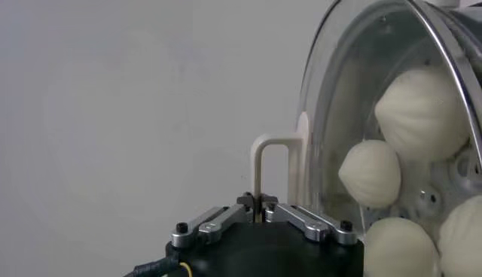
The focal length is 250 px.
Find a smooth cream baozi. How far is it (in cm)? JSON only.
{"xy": [369, 173], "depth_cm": 26.3}
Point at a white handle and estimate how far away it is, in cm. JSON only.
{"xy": [295, 141], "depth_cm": 23.2}
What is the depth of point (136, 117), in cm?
52.8
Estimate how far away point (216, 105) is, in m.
0.521
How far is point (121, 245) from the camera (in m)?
0.570
